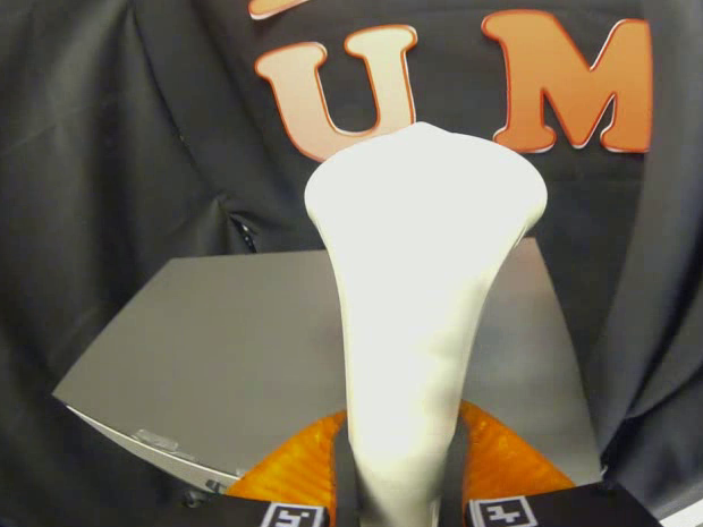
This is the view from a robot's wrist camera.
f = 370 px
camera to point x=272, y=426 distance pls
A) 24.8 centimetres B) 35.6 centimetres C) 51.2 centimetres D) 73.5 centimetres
A) 24.8 centimetres
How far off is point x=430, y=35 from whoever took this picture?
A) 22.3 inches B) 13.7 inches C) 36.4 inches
A) 22.3 inches
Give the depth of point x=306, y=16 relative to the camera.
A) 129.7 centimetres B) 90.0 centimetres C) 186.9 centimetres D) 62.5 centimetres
D) 62.5 centimetres
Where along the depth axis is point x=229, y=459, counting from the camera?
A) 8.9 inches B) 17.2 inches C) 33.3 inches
A) 8.9 inches
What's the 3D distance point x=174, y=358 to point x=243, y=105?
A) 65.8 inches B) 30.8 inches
B) 30.8 inches
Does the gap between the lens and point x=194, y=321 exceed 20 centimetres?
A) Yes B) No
A) Yes
